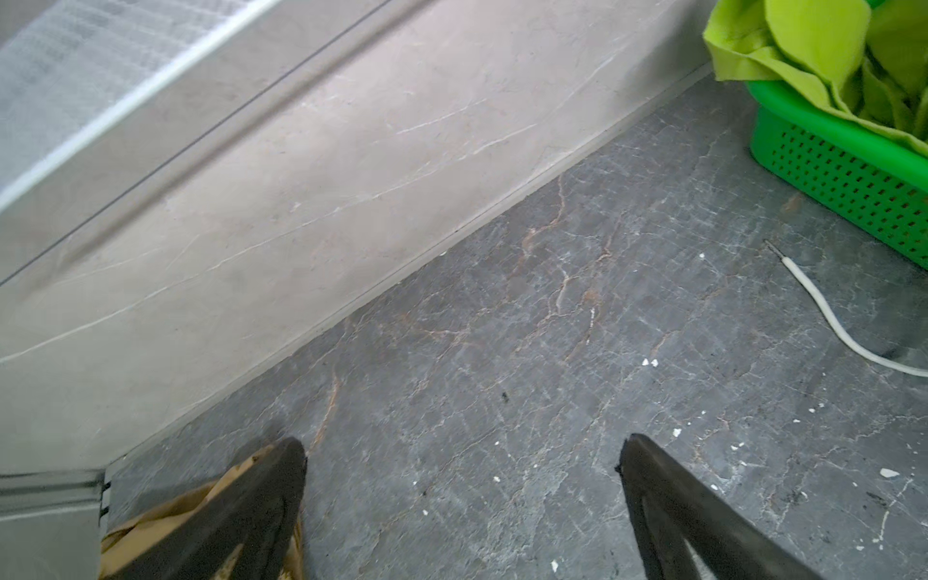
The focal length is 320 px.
To bring the tool in line with the green basket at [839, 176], nudge it right.
The up/down move of the end effector in its own frame that lines it up with the green basket is 4 centimetres up.
Along the tool axis, the green basket sits beyond the tool tip by 19 centimetres.
